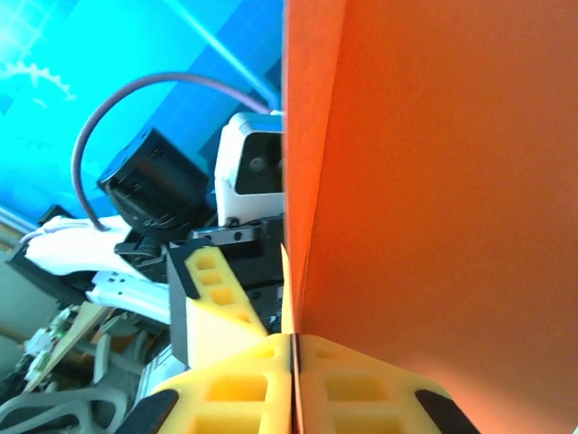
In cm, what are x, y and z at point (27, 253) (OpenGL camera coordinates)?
(-31.0, -3.9, -41.2)

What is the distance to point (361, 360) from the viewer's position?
7.3 cm

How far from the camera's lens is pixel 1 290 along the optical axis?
2.09m

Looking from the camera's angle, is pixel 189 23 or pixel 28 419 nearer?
pixel 189 23

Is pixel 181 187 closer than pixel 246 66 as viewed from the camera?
Yes

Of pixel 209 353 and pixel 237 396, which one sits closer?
pixel 237 396

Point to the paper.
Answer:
(442, 182)

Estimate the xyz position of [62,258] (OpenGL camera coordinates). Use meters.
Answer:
(-0.257, -0.042, -0.396)

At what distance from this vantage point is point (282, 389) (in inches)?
2.45

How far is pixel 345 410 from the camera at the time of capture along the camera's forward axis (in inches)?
2.22

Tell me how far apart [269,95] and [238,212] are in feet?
1.72

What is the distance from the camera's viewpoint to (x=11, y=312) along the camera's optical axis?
2.15 m

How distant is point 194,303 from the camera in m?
0.15

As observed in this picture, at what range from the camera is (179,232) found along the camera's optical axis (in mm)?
277

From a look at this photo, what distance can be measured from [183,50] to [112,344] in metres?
1.84

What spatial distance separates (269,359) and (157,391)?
23 mm

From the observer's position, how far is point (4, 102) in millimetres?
548

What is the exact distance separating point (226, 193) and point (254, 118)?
4.9 cm
